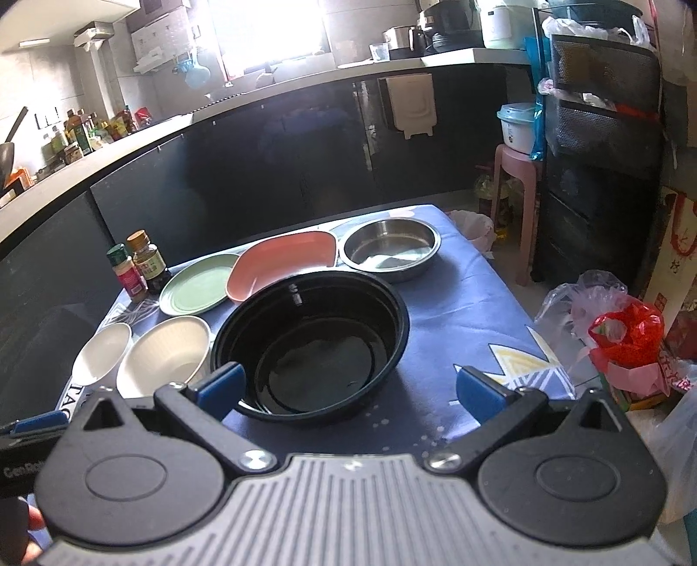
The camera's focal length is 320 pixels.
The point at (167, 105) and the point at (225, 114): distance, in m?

0.71 m

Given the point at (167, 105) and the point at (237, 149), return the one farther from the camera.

the point at (167, 105)

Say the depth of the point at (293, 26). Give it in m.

1.42 m

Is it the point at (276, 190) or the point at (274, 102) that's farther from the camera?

the point at (276, 190)

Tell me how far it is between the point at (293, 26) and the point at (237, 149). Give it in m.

0.96 m

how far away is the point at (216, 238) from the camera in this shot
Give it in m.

1.29 m

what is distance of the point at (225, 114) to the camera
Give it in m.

1.17 m

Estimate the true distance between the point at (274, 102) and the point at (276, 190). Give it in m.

0.41 m

